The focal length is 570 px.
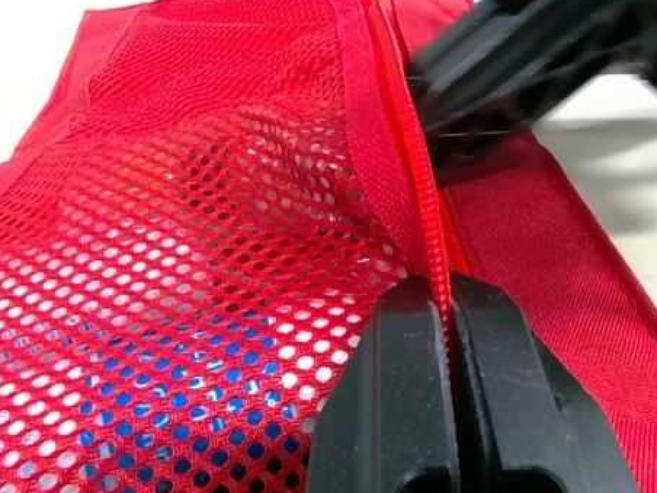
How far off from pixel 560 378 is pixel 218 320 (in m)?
0.07

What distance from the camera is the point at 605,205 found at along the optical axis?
137 mm

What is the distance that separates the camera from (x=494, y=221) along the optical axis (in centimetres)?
14.1

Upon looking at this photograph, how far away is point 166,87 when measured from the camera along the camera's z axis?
20.2cm

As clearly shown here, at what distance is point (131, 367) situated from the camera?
113 mm

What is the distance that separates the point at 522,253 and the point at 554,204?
19 mm

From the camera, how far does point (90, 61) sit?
0.802 ft

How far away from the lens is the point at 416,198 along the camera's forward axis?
3.95 inches

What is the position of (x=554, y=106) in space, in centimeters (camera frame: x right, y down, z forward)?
(5.8, -3.5, 14.1)

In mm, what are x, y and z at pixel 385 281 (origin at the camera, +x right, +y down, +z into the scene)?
(11, 7, 109)

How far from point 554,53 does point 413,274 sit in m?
0.07

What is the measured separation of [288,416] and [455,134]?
80 mm

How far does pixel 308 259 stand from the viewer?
0.12 metres

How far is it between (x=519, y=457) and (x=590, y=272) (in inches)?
3.24

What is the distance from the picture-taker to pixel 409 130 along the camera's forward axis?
115 mm

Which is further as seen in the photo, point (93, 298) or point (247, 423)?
point (93, 298)

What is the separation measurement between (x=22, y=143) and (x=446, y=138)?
16.2cm

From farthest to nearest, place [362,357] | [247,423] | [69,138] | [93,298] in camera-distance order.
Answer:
[69,138], [93,298], [247,423], [362,357]

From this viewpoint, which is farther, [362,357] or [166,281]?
[166,281]

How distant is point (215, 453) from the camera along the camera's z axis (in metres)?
0.10

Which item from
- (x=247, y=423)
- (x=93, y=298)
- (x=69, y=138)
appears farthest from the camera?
(x=69, y=138)

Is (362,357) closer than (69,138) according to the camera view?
Yes

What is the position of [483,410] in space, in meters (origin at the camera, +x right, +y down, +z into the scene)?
(0.017, 0.018, 0.062)
